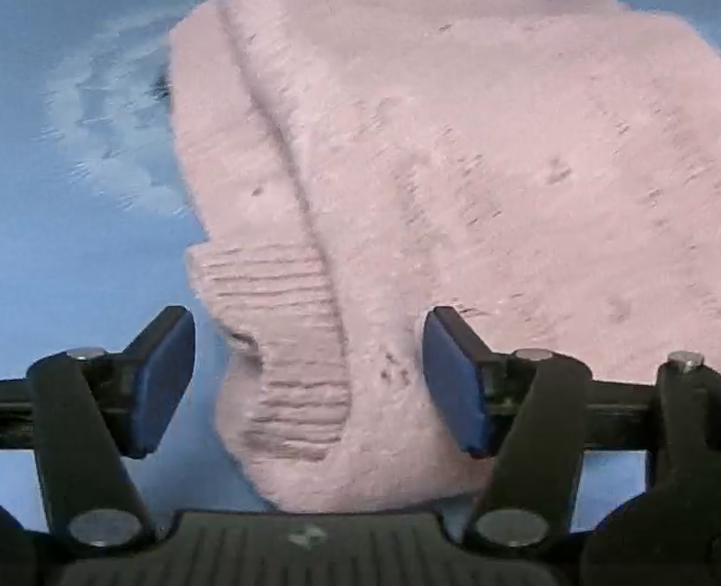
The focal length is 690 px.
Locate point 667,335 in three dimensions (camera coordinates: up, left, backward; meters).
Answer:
(-0.015, -0.087, -0.184)

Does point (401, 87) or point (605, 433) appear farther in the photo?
point (401, 87)

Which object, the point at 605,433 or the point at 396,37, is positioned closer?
the point at 605,433

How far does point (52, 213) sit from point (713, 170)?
230mm

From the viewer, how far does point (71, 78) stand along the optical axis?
0.888 feet

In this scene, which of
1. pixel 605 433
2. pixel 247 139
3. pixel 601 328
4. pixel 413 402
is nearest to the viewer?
pixel 605 433

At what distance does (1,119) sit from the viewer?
252 millimetres

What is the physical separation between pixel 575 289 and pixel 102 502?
14.7 centimetres

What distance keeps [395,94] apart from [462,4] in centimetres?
12.2

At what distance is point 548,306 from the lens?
0.181m

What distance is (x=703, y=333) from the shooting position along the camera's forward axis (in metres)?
0.185

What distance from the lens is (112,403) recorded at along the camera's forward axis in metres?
0.100

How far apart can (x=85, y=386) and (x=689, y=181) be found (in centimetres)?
18.9

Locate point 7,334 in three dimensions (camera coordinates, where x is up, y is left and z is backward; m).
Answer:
(-0.017, 0.113, -0.203)

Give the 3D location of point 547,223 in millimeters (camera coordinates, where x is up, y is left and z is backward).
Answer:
(19, -54, -194)

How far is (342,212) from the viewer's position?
0.182 meters

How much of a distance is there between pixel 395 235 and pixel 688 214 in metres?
0.096

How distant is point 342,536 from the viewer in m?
0.066

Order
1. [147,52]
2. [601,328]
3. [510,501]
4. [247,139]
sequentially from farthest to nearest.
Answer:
[147,52], [247,139], [601,328], [510,501]

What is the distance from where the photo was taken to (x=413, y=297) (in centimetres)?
17.2

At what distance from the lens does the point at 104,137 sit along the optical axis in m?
0.255

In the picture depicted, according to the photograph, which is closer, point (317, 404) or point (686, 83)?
point (317, 404)

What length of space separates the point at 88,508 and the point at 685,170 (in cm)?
20.2
